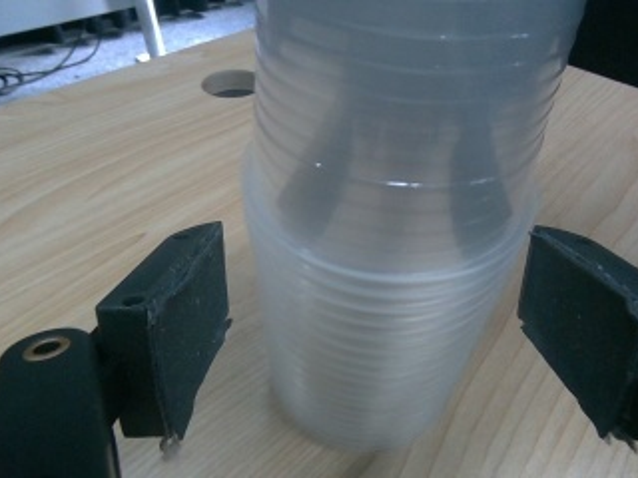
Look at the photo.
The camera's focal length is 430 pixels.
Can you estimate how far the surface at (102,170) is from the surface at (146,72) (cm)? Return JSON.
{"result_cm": 13.3}
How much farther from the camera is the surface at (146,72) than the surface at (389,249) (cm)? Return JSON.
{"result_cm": 27.0}
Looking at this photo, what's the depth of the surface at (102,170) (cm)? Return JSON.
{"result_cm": 26.7}
